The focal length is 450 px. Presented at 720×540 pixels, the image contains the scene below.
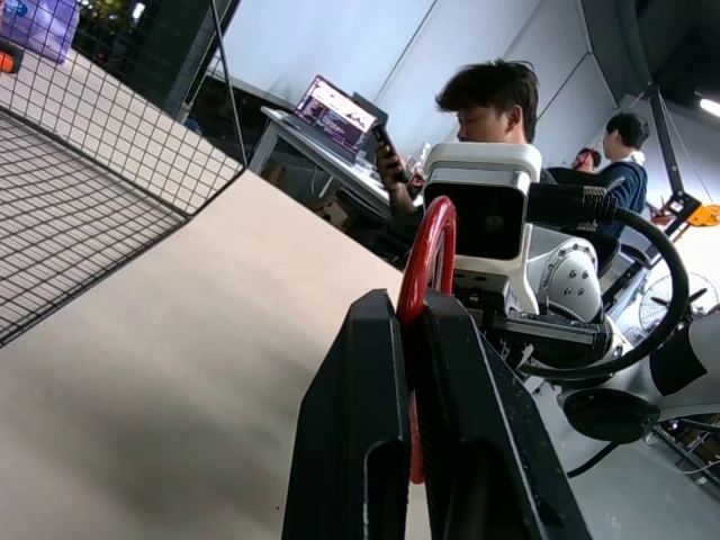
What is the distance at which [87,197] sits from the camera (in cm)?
33.7

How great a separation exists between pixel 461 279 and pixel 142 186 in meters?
0.32

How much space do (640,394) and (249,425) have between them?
27.5cm

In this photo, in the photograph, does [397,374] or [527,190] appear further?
[527,190]

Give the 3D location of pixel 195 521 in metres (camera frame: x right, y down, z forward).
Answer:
(-0.066, 0.100, 0.177)

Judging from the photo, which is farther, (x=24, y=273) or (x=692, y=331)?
(x=692, y=331)

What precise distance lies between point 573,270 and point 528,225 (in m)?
0.11

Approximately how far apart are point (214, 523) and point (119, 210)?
0.853 ft

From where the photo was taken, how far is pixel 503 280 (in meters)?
0.19

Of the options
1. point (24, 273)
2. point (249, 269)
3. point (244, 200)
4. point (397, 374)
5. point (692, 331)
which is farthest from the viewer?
point (244, 200)

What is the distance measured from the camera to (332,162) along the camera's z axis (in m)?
1.41

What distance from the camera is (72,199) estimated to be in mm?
322

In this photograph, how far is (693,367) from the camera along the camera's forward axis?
0.993 feet

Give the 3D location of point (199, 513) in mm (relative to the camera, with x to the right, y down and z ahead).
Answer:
(-66, 99, 180)

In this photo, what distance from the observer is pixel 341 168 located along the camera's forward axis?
140.1cm

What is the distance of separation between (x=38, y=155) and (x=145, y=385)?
24.8 centimetres

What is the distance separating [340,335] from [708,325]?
344 mm

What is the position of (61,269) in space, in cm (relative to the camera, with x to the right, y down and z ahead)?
(-17.2, -0.2, 25.3)

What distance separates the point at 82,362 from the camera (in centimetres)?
21.0

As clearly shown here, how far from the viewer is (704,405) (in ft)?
0.99

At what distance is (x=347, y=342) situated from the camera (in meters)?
0.07

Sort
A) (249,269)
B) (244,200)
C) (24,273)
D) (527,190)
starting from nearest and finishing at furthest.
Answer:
(527,190), (24,273), (249,269), (244,200)

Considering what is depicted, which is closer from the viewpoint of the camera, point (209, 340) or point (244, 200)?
point (209, 340)
